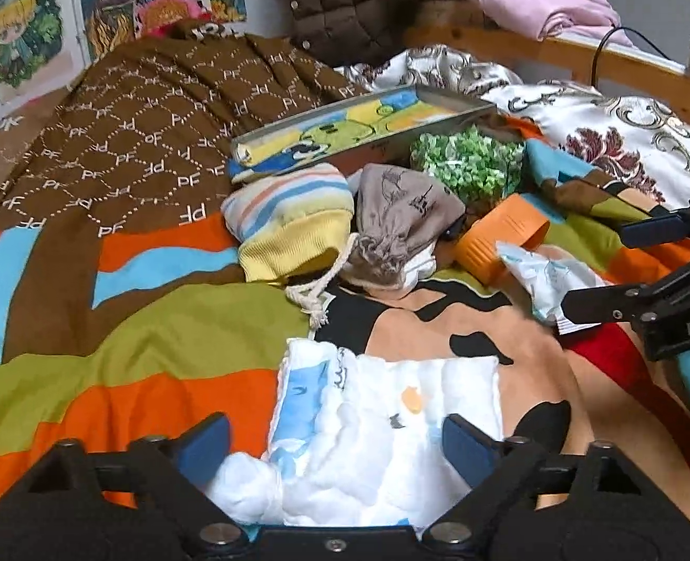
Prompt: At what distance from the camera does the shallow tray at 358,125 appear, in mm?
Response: I'd say 625 mm.

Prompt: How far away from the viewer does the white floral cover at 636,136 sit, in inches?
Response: Roughly 16 in from the viewpoint.

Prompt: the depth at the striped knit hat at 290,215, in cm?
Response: It's about 31 cm away.

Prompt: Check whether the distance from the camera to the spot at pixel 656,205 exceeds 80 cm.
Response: no

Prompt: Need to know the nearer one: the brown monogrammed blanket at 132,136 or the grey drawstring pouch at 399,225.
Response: The grey drawstring pouch is in front.

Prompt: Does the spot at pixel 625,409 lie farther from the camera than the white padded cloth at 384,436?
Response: yes

